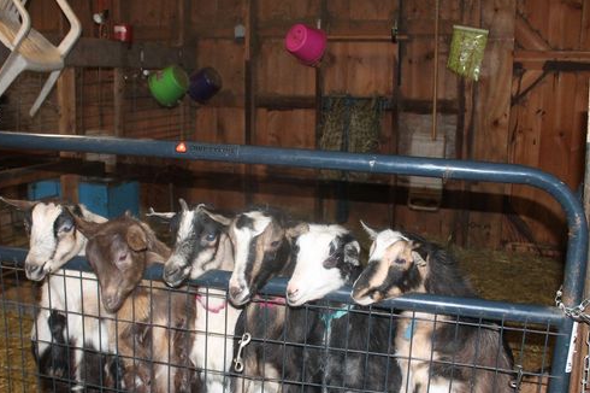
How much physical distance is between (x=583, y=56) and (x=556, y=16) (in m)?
0.53

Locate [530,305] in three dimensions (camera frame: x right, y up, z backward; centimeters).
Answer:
(75, -35, -210)

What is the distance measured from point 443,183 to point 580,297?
19.1 feet

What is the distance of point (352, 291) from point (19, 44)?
358 cm

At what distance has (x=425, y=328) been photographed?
293 centimetres

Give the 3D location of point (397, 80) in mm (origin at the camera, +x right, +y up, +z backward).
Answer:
(1212, 1367, -7849)

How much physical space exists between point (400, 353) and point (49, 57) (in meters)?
3.70

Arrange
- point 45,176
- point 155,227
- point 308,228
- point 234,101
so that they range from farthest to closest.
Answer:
1. point 234,101
2. point 155,227
3. point 45,176
4. point 308,228

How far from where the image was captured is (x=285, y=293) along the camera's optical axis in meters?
2.38

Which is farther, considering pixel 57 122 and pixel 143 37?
pixel 143 37

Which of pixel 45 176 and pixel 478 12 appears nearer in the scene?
pixel 45 176

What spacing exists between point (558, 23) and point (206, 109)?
4.34 metres

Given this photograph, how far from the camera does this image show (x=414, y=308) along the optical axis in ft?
7.11

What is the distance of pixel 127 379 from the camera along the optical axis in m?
3.32

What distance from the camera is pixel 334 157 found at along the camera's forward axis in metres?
2.23

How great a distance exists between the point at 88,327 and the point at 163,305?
1.52ft

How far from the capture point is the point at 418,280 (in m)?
2.89

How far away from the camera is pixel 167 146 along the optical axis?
239 cm

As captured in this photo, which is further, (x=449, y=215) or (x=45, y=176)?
(x=449, y=215)

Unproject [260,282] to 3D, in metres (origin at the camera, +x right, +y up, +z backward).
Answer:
(-0.14, -0.34, -2.61)

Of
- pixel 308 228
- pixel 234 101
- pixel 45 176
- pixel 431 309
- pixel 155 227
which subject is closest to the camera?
pixel 431 309

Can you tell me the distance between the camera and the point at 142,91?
25.9 feet

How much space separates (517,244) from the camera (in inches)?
305
